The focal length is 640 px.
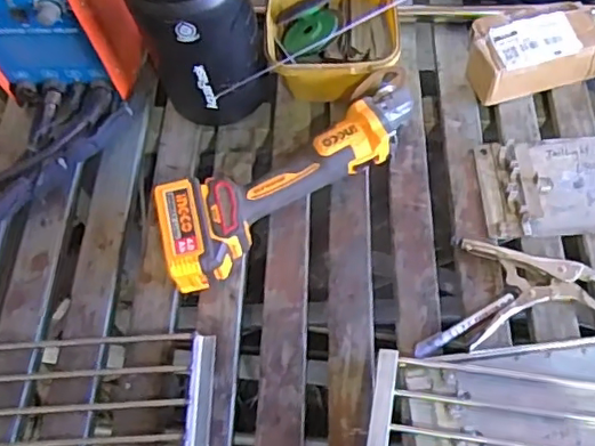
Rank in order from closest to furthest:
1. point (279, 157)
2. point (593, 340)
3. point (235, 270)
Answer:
point (593, 340)
point (235, 270)
point (279, 157)

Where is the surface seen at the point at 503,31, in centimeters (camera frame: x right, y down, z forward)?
(26.7, -24.8, 79.5)

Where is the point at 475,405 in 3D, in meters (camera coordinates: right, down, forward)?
(0.189, 0.192, 0.666)

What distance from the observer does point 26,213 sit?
2.712 ft

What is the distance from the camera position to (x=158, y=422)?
2.380ft

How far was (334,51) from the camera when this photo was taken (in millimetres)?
840

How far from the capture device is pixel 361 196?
2.617 ft

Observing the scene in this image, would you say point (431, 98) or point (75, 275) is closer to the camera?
point (75, 275)

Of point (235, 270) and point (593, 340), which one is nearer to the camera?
point (593, 340)

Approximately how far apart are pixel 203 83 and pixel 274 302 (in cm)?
27.6

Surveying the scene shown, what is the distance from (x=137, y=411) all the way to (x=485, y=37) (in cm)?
61.2

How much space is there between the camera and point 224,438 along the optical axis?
690 mm

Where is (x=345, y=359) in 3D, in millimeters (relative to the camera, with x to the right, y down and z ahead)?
(55, 149, 706)

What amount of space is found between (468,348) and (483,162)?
247mm

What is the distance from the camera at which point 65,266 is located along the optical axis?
0.816m

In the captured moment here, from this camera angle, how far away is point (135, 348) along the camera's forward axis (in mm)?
738

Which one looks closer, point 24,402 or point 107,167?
point 24,402

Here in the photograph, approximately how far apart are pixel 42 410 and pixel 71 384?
1.44 inches

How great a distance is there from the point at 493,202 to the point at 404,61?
0.254m

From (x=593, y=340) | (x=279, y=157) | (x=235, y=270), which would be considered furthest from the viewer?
(x=279, y=157)

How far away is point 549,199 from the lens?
0.766m

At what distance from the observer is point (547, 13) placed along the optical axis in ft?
2.631

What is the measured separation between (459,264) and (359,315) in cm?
13.6
